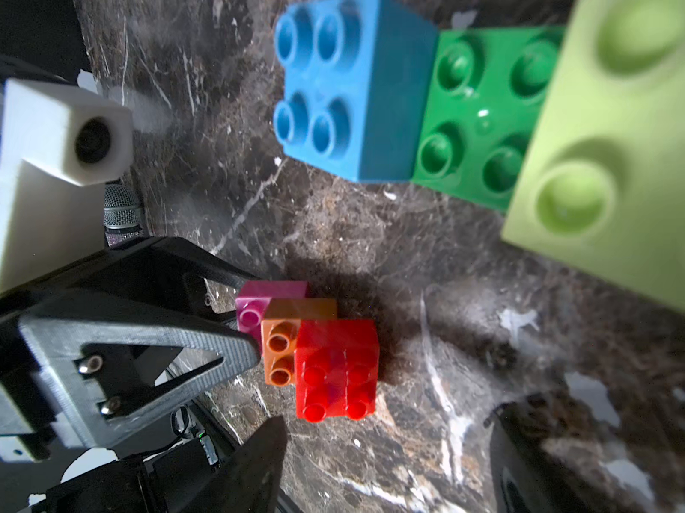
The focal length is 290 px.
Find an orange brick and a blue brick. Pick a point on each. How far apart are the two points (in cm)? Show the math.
Orange brick: at (287, 311), depth ≈ 12.4 cm
Blue brick: at (355, 50), depth ≈ 5.5 cm
Gap across the image ≈ 6.8 cm
Depth gap = 12.4 − 5.5 = 6.9 cm
Straight-line distance = √(gap across the image² + depth gap²) = √(6.8² + 6.9²) = 9.7 cm
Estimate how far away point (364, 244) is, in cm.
12.2
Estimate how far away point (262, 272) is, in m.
0.19
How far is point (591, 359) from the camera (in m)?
0.07
